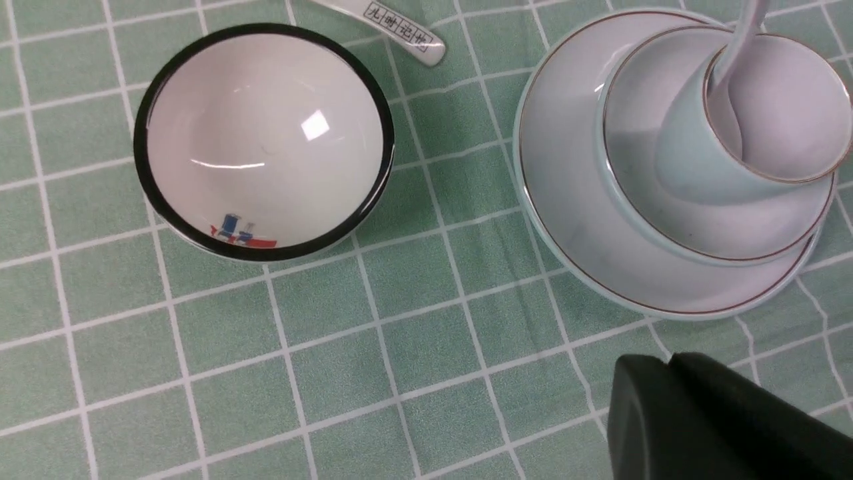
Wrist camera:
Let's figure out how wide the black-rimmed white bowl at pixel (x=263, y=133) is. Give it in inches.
About 4.5 in

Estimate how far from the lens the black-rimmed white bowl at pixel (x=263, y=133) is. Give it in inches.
About 11.8 in

